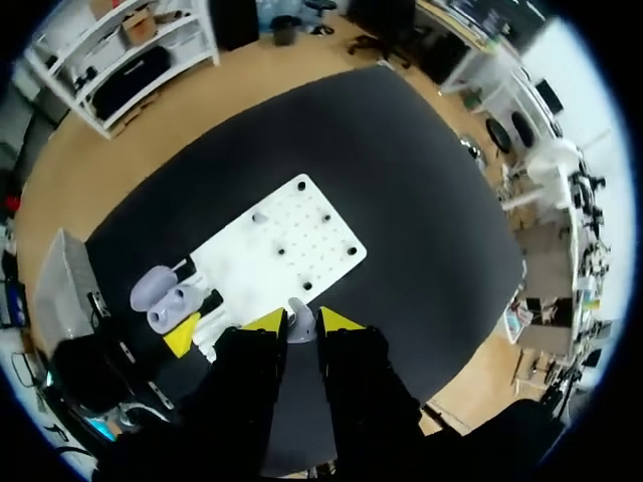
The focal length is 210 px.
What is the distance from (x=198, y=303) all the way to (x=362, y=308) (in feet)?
0.77

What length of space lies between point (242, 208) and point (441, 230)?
0.34 m

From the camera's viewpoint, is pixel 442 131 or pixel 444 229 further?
pixel 442 131

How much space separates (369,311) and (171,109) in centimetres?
177.7

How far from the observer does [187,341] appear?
0.444ft

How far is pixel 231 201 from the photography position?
312 millimetres

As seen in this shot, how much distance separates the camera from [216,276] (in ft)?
0.93

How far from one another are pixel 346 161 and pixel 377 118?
5.12 inches

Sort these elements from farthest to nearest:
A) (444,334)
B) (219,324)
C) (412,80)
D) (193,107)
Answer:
1. (412,80)
2. (193,107)
3. (444,334)
4. (219,324)

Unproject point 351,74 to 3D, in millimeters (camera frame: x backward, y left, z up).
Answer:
(-381, -96, 366)

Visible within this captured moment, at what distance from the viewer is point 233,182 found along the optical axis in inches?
12.49

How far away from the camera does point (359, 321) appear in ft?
0.97

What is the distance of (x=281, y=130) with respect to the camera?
339 mm

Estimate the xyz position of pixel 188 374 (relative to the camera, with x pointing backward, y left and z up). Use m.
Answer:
(-0.257, 0.203, -0.236)

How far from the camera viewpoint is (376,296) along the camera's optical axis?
0.999ft

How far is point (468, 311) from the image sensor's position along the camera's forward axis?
0.31 m

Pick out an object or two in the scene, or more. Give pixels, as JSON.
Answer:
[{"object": "small grey-white earbud", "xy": [297, 330]}]

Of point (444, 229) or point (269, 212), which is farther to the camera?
point (444, 229)
